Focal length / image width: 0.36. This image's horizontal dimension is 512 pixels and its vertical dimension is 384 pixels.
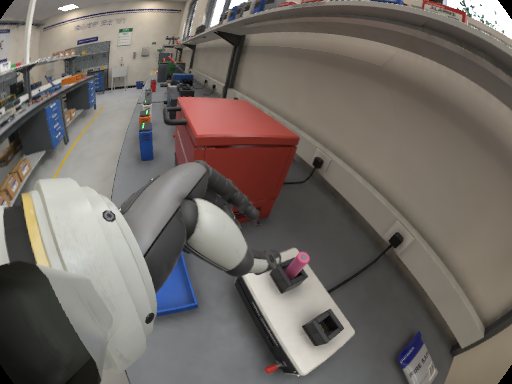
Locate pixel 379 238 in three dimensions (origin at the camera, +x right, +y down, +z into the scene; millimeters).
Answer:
(398, 150, 496)

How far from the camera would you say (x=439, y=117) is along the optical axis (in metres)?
0.281

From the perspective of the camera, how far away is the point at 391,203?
1.488ft

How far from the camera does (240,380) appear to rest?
0.180m

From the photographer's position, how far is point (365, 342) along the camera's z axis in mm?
247

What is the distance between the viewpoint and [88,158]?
166.6cm

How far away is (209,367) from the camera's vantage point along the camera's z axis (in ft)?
0.616

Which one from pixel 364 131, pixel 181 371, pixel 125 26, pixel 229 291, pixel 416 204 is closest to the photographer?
pixel 181 371

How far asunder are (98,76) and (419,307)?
7.554 metres

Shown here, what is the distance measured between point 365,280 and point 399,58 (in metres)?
0.628

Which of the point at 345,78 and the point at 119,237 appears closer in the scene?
the point at 119,237

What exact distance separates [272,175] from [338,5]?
1.393ft

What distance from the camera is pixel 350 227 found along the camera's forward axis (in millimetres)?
524

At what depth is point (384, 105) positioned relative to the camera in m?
0.418

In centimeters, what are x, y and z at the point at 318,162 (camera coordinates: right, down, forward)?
(21.0, -9.9, 59.6)

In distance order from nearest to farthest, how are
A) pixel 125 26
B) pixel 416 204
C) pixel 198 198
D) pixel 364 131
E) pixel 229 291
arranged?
pixel 198 198, pixel 229 291, pixel 416 204, pixel 364 131, pixel 125 26

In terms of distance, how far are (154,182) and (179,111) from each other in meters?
0.377

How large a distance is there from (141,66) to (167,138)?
6833 millimetres

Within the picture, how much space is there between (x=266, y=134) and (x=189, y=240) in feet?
0.870

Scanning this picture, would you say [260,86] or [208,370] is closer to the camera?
[208,370]

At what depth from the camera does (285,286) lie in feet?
0.791

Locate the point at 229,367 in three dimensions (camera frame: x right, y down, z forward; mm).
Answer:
(-41, 272, 195)

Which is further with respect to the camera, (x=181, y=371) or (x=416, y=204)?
(x=416, y=204)
